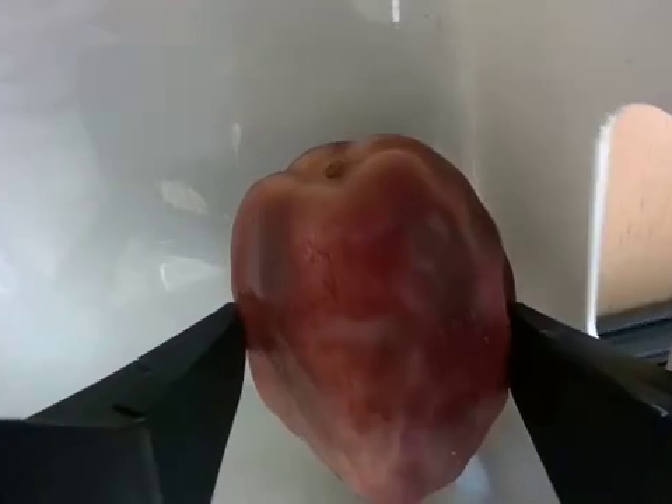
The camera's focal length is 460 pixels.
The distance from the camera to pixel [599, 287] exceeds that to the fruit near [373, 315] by seven centimetres.
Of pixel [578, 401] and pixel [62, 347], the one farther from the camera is pixel [62, 347].
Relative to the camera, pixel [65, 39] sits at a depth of ten centimetres.
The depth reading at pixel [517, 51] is eleven centimetres.
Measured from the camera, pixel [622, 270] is fifteen centimetres away.
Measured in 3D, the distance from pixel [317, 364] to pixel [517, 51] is nine centimetres.
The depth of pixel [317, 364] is eight centimetres.
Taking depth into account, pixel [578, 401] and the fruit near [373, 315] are four centimetres apart.
